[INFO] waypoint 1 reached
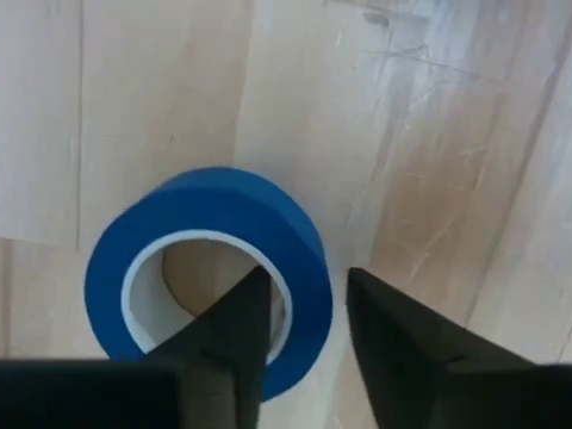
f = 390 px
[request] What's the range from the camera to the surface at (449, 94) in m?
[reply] approximately 0.101 m
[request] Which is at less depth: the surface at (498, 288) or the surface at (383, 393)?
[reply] the surface at (383, 393)
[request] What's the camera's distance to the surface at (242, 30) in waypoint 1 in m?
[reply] approximately 0.098 m
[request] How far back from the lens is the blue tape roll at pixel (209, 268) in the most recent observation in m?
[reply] approximately 0.117 m
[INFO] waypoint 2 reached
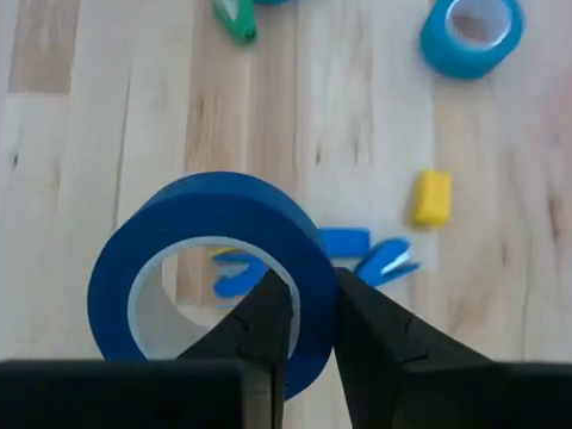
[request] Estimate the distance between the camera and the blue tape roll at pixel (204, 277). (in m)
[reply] approximately 0.257 m
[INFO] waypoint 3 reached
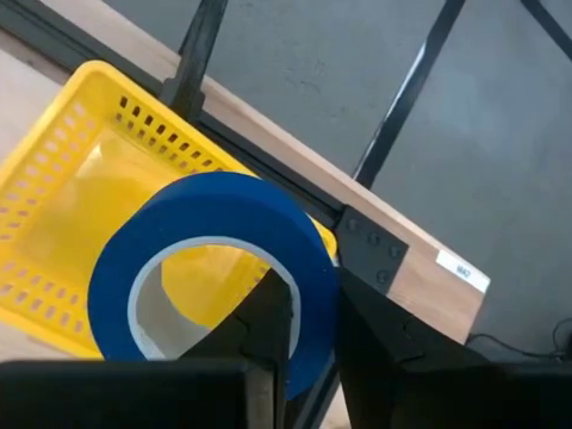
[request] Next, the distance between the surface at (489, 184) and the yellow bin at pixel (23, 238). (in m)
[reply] approximately 1.622 m
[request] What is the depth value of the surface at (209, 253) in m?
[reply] approximately 0.239 m
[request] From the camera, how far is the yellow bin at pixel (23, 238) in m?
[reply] approximately 0.197 m
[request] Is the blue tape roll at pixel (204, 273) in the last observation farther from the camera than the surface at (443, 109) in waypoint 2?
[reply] no
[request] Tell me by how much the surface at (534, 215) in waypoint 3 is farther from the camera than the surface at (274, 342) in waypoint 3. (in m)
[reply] approximately 1.573 m
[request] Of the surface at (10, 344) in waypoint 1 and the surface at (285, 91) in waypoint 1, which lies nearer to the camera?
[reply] the surface at (285, 91) in waypoint 1
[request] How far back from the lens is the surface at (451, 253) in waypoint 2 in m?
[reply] approximately 0.263 m
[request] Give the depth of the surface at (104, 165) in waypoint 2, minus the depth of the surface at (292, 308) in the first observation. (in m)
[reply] 0.177 m
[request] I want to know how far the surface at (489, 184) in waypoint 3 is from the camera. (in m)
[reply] approximately 1.523 m
